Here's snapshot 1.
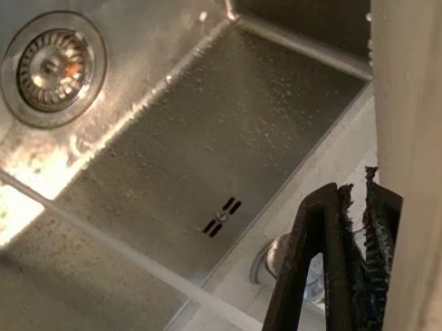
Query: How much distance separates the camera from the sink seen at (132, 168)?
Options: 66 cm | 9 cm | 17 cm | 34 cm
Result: 66 cm
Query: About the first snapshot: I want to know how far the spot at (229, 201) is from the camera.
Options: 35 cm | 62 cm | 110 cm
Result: 62 cm
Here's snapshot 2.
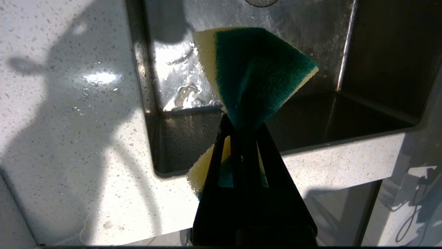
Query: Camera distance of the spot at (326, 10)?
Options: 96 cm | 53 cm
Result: 53 cm
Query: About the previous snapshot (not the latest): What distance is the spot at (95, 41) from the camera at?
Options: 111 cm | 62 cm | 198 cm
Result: 62 cm
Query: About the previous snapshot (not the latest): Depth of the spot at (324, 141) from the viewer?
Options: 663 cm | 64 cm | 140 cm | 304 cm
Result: 64 cm
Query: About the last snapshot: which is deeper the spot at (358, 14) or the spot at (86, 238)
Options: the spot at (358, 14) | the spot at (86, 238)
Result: the spot at (358, 14)
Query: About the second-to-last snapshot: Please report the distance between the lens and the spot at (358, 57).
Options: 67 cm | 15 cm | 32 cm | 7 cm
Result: 67 cm
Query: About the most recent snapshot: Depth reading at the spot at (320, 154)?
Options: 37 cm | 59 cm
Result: 37 cm
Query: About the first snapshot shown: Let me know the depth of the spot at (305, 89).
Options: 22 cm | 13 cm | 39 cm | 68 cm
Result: 68 cm
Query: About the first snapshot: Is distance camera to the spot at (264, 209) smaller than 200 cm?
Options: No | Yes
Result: Yes
